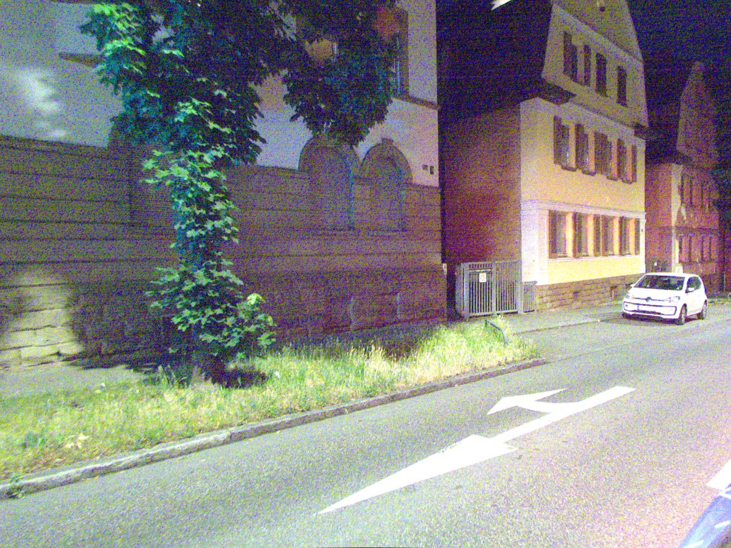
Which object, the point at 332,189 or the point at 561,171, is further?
the point at 561,171

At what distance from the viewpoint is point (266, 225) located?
8.35m

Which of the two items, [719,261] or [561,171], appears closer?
[561,171]

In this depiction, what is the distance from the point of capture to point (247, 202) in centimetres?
810

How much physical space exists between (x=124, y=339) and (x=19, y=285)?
4.86 feet

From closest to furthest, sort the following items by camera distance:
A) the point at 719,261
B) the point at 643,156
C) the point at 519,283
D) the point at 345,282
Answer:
the point at 345,282
the point at 519,283
the point at 643,156
the point at 719,261

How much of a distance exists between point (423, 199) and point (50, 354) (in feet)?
26.1

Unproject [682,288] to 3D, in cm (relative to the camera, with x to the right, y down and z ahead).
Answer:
(945, 42, 1343)

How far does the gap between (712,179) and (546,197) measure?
19520 mm

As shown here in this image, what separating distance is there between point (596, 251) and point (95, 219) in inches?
652

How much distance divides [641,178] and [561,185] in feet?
23.3

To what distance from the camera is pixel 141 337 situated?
6.99 m

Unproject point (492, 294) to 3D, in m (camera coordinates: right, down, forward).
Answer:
(3.67, 0.57, 13.04)

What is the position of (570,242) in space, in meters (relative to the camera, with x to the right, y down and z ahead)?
(7.33, -1.09, 16.09)

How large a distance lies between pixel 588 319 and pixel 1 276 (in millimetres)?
13134

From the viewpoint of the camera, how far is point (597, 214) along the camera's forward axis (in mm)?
17103

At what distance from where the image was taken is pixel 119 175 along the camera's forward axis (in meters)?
6.75

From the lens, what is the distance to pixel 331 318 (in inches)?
371

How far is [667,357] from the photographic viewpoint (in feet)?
26.0

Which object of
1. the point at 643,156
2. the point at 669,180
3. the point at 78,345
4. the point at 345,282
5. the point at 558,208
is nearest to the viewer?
the point at 78,345

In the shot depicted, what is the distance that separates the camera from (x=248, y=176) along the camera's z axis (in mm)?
8080

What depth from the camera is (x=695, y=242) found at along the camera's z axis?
25.4 meters

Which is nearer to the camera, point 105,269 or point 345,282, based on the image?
point 105,269
